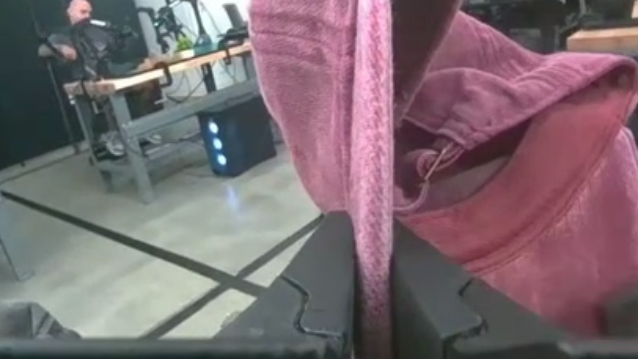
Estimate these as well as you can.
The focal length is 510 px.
### Relative to the camera, is the surface at (x=497, y=254) farther off than the surface at (x=244, y=185)? Write 1 for yes and 0 for no.
0

### Depth to the surface at (x=181, y=273), please.
about 2.53 meters

### For the surface at (x=242, y=175) and the surface at (x=379, y=128), which is farther from the camera?
the surface at (x=242, y=175)

### Distance of the surface at (x=63, y=169) from the lens?
about 4.74 meters

### How far would I have to move to get from the surface at (x=497, y=254) to the surface at (x=181, y=273) in a straight line?
about 2.51 meters

### How far away from the viewer does the surface at (x=343, y=243) sit?
about 0.09 meters

